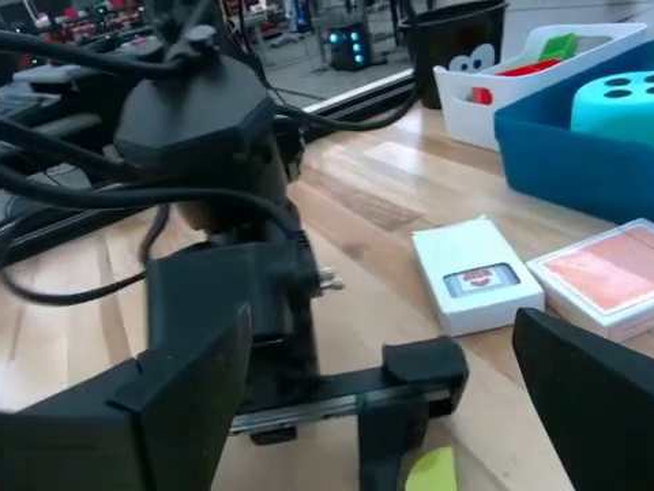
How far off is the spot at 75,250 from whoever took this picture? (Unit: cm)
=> 50.8 cm.
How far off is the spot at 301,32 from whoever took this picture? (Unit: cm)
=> 582.1 cm.
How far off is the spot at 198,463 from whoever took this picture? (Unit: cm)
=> 7.8 cm.
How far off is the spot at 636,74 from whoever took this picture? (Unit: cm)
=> 32.7 cm.
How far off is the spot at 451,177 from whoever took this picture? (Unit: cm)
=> 44.0 cm.
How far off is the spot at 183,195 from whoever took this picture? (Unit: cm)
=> 18.7 cm.
